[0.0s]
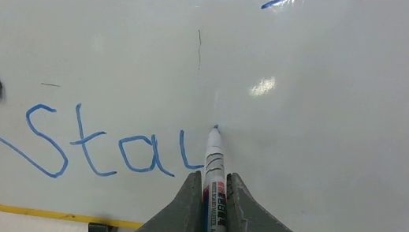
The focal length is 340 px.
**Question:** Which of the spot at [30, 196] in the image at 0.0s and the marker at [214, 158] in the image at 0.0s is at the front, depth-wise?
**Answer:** The marker at [214, 158] in the image at 0.0s

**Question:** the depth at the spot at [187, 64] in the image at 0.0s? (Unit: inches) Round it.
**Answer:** Approx. 8 inches

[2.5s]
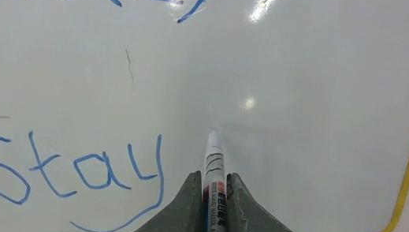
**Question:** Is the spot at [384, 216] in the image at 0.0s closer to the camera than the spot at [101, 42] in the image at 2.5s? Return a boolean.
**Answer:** False

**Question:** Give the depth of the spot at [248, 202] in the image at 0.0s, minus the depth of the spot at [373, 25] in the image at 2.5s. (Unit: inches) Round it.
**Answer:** -4 inches

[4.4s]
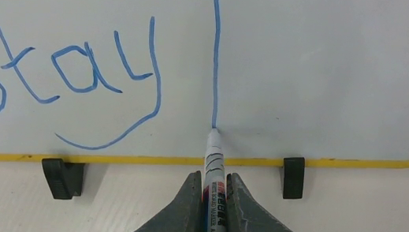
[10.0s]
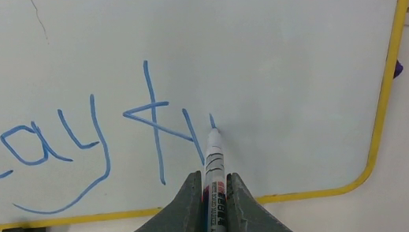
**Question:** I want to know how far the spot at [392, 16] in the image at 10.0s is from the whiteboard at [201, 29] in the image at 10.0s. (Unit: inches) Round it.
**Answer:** Approx. 4 inches

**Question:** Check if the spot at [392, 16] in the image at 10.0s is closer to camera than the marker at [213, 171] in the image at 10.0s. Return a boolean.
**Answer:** False

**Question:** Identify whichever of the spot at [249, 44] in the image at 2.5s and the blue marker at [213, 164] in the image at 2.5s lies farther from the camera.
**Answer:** The spot at [249, 44] in the image at 2.5s

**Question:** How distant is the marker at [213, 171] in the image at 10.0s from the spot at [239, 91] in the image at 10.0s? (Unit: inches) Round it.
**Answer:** Approx. 3 inches

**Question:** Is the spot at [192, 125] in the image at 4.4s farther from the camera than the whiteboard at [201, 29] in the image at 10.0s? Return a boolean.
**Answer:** True

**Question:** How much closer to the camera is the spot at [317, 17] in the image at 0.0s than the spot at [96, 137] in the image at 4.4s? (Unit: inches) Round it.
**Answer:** 2 inches

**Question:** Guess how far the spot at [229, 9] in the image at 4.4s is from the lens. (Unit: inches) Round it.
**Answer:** Approx. 7 inches

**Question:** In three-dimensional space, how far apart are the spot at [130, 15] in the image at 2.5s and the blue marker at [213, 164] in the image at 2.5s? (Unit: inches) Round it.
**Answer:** Approx. 4 inches

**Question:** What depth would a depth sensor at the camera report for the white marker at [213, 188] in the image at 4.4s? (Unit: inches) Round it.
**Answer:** Approx. 5 inches

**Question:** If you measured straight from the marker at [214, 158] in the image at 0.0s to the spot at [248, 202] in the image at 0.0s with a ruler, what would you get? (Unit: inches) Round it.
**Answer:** Approx. 2 inches

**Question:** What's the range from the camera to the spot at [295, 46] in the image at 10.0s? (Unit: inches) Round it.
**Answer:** Approx. 7 inches

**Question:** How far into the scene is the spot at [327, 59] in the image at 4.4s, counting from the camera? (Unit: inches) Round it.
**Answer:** Approx. 7 inches

